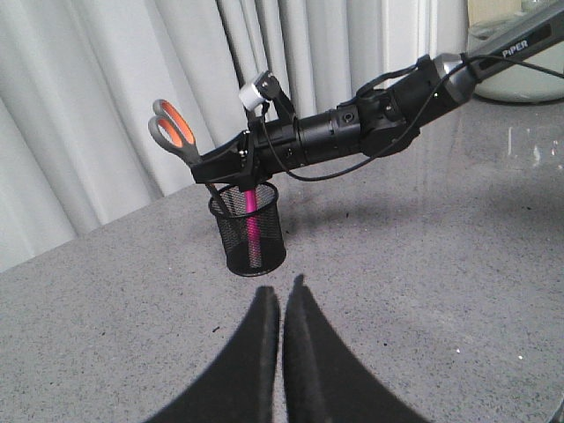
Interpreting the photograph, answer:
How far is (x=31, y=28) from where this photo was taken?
21.96 inches

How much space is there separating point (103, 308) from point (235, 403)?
54.1cm

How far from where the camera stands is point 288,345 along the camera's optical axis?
0.094 metres

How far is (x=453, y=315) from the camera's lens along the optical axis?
1.513ft

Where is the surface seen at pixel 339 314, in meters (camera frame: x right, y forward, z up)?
(0.064, 0.485, -0.134)

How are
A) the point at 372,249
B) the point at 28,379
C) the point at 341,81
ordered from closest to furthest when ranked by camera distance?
the point at 28,379, the point at 372,249, the point at 341,81

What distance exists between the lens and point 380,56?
3.433ft

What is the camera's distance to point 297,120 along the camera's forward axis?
493 mm

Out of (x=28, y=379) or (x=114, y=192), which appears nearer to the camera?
(x=28, y=379)

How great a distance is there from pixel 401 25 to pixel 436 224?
0.639 metres

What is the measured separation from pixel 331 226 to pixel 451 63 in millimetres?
290

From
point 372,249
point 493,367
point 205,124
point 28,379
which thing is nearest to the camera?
point 493,367

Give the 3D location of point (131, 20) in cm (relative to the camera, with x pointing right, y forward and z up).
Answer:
(-22.2, 64.6, 25.5)

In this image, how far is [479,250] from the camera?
1.782ft

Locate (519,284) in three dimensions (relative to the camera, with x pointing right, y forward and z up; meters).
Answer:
(0.262, 0.486, -0.100)

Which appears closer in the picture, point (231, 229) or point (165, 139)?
point (165, 139)

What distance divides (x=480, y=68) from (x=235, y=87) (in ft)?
1.697

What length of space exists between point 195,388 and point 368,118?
42.9cm

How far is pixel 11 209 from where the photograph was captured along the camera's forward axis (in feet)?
2.036

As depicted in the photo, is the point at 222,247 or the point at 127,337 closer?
the point at 127,337

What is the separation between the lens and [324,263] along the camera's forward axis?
1.848 ft

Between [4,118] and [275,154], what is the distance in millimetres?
379

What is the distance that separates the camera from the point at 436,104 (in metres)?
0.432
